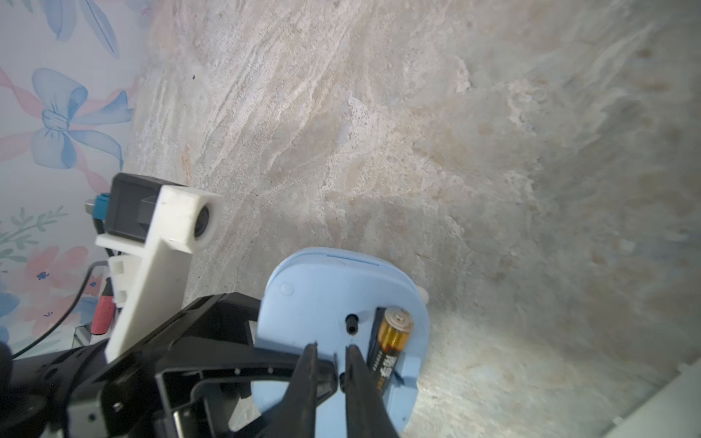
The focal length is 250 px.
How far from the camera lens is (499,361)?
5.44 inches

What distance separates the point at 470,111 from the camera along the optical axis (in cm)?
15.9

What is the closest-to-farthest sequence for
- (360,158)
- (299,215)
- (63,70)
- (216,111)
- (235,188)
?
(360,158) → (299,215) → (235,188) → (216,111) → (63,70)

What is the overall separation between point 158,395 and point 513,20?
273mm

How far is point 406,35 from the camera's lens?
18.6 centimetres

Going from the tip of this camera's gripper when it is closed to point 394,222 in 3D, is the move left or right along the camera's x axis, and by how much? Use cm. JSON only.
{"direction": "right", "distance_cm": 4.2}

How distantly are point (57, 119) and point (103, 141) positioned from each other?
0.060 m

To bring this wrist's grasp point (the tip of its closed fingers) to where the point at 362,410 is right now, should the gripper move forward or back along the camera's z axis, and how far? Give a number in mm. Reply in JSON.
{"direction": "back", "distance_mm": 33}

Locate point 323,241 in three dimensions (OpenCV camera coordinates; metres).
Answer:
(-0.010, 0.017, 0.204)

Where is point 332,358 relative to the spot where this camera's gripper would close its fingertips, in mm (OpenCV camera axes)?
(-2, 14, 26)

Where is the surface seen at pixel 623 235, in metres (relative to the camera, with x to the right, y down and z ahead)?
(0.142, 0.008, 0.120)

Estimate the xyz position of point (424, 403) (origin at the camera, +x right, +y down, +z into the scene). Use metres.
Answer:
(0.057, 0.108, 0.154)

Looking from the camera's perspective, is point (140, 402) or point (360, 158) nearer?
point (140, 402)

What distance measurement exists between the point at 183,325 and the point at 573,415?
0.208 meters

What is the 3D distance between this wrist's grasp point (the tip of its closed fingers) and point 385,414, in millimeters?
36

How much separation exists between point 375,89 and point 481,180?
0.336ft

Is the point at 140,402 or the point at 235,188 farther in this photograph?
the point at 235,188

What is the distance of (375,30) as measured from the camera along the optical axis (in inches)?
7.87

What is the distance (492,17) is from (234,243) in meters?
0.271

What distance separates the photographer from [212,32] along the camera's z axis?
0.322m

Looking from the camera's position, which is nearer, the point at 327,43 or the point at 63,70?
the point at 327,43

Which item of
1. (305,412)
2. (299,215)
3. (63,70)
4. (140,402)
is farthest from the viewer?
(63,70)

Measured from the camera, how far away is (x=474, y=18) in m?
0.163

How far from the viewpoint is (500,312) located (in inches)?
5.53

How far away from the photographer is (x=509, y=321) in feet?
0.453

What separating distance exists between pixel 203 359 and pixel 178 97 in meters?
0.360

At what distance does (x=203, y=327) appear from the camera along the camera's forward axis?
14.8cm
